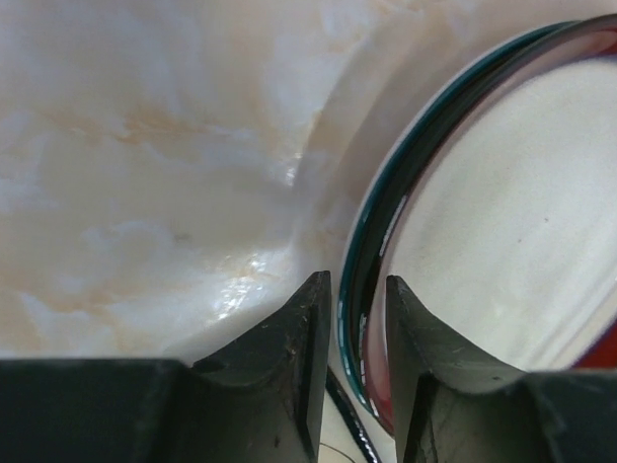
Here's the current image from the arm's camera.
Guess how far the point at (143, 198) is from the lens.
Answer: 5.5 in
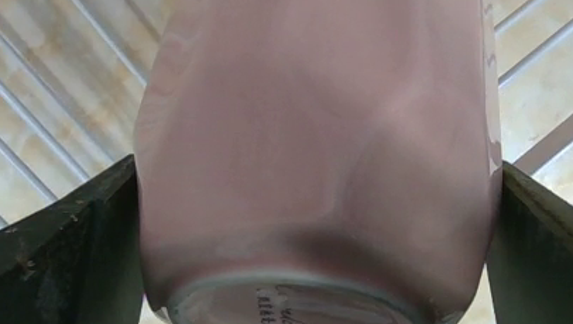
Guess how far the point at (299, 207) is from the lens.
Answer: 3.6 in
